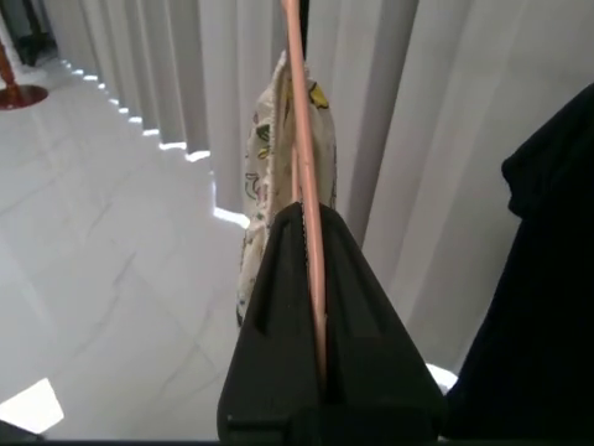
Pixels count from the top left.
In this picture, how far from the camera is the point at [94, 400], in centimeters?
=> 110.3 centimeters from the camera.
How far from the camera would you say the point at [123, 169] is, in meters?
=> It's roughly 1.953 meters from the lens.
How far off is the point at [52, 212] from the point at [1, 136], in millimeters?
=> ~923 millimeters
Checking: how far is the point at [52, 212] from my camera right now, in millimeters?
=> It's 1706 millimeters away.
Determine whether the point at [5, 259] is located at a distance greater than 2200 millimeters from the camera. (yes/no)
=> No.
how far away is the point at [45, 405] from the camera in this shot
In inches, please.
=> 42.6 inches or so.
